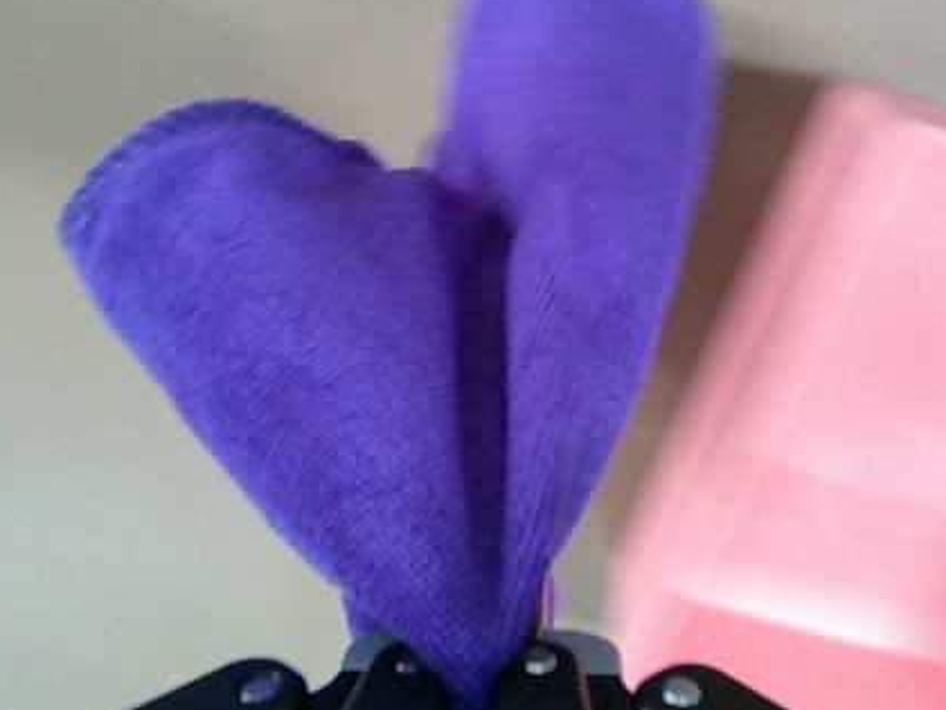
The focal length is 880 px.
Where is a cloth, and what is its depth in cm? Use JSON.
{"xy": [406, 352], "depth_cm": 13.2}
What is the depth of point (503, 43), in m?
0.153
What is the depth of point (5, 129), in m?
0.386
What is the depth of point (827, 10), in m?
0.350
